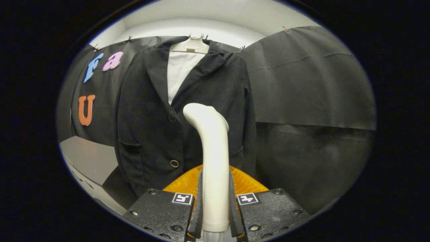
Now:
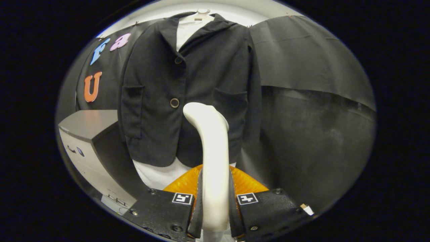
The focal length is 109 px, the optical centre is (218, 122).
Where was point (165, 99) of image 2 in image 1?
[164, 159]
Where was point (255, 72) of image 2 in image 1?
[251, 123]
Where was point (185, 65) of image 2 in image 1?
[180, 126]
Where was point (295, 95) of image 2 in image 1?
[289, 130]
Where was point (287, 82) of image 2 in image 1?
[281, 118]
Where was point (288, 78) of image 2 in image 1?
[281, 112]
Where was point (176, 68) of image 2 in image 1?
[170, 127]
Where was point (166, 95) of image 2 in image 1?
[164, 156]
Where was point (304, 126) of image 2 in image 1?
[298, 158]
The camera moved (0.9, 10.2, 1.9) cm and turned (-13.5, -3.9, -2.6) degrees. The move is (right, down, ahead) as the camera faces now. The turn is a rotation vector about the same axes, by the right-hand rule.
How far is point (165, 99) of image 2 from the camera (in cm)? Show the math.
Same point in image 1: (164, 159)
Lens distortion: too large to triangulate
Depth ~ 22.5 cm
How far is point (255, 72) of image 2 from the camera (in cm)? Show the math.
Same point in image 1: (251, 123)
Lens distortion: too large to triangulate
Depth ~ 26.7 cm
